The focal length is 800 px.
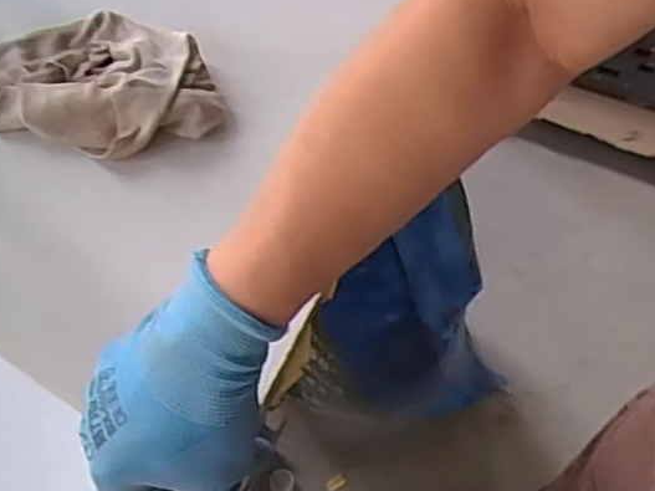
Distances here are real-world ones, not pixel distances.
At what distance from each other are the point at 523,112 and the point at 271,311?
144mm

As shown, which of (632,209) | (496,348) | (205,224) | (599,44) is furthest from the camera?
(632,209)

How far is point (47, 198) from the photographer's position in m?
0.585

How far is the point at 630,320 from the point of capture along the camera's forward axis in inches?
59.72

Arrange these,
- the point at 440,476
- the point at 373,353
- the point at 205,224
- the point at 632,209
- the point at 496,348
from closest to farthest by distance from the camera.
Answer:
the point at 205,224, the point at 373,353, the point at 440,476, the point at 496,348, the point at 632,209

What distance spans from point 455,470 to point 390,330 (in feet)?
1.970

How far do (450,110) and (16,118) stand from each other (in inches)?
15.56

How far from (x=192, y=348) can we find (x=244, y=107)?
0.334 m

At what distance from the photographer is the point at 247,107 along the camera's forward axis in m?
0.645

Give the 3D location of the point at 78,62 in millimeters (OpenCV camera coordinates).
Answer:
(-201, -148, 638)

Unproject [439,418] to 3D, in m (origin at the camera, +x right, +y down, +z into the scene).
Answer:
(0.193, 0.298, 1.390)

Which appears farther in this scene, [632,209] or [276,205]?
[632,209]

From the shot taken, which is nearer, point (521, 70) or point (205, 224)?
point (521, 70)

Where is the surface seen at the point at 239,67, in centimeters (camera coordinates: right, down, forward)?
(-7.5, -15.0, 67.0)

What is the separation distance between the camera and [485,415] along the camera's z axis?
1404mm

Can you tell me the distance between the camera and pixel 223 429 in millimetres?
363

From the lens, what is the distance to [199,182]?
23.43 inches

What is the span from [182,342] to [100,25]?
40.6cm

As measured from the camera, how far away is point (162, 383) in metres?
0.359

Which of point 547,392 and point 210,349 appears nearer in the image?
point 210,349

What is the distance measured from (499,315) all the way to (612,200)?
1.433 feet

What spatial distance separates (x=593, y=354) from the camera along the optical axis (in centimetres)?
148.6

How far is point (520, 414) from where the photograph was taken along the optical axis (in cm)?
141.3
